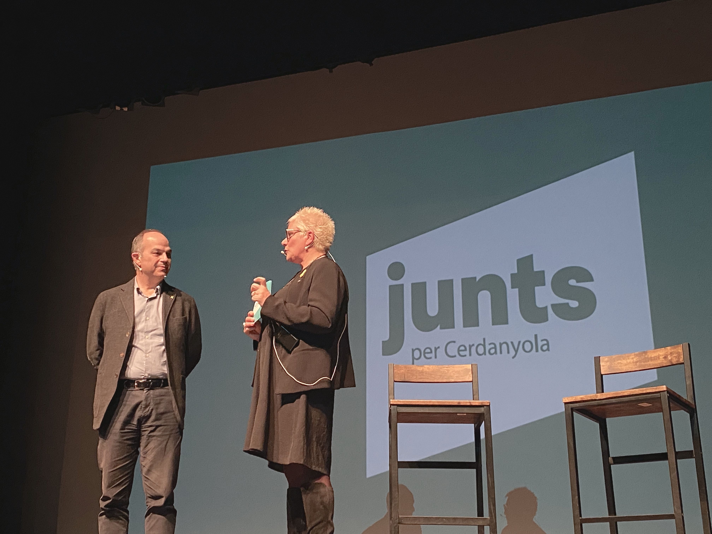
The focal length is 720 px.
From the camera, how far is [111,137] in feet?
16.2

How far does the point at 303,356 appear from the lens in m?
2.46

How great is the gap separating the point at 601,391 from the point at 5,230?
13.0 feet

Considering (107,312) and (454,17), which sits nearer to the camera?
(107,312)

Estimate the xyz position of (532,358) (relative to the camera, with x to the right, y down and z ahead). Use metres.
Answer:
(0.89, 0.46, 3.62)

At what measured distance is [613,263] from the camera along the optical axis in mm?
3574

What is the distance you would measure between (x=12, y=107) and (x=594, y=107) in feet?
12.4

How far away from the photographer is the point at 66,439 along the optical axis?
446cm

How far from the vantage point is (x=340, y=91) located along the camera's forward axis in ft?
14.7

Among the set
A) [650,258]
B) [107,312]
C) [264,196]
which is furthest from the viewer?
[264,196]

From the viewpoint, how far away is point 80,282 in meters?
4.76

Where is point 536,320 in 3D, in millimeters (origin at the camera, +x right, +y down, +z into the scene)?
(917, 275, 3662)

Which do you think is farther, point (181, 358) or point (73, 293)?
point (73, 293)

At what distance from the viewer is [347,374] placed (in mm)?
2553

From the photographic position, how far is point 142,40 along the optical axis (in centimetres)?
432

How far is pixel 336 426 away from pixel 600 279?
5.18ft

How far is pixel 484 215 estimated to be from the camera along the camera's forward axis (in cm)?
391

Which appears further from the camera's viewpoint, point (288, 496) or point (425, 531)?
point (425, 531)

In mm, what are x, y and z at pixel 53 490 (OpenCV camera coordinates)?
(-1845, 1364, 4395)

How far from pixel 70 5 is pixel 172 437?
2.74m

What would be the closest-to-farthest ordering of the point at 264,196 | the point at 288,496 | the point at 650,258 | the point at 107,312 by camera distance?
the point at 288,496, the point at 107,312, the point at 650,258, the point at 264,196

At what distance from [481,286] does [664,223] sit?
3.13ft

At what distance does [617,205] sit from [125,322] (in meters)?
2.42
